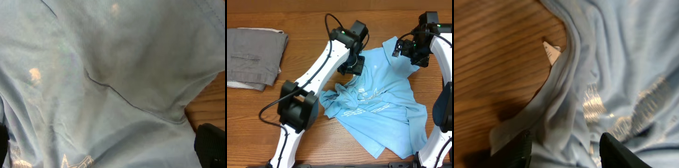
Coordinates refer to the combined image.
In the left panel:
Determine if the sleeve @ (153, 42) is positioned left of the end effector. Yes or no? No.
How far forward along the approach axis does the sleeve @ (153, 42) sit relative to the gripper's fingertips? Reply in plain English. The forward distance from the fingertips along the tool axis to the sleeve @ (153, 42) is 9.2 cm.
